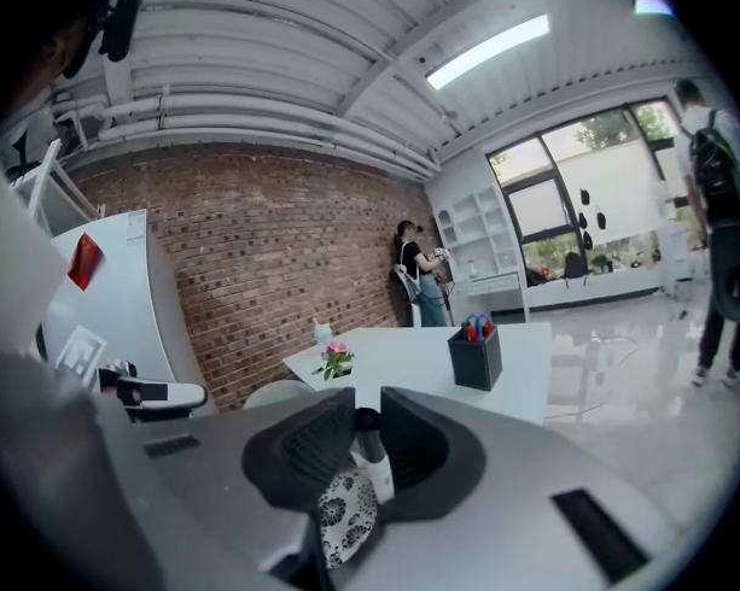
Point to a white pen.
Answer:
(371,449)

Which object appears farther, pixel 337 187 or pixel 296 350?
pixel 337 187

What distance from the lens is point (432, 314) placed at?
1.761m

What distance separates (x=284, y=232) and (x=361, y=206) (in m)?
0.933

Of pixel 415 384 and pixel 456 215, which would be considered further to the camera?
pixel 456 215

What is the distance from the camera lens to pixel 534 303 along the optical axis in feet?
6.930

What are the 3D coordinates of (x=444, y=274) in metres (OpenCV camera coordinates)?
(1.190, -0.336, 2.775)

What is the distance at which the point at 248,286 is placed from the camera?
1.090 metres

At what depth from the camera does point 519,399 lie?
0.262m

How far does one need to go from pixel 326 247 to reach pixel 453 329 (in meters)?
1.205

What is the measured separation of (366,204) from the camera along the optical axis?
1.915m

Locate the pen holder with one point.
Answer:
(473, 360)

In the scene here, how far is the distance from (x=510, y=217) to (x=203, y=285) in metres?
3.704

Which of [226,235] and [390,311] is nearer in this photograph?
[226,235]

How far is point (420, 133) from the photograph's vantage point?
6.689 feet

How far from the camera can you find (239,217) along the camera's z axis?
1088 mm

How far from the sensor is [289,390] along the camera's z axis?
558 millimetres

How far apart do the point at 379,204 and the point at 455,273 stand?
1.575 meters

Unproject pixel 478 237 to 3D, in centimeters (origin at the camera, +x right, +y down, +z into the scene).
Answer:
(153.6, -83.1, 230.3)
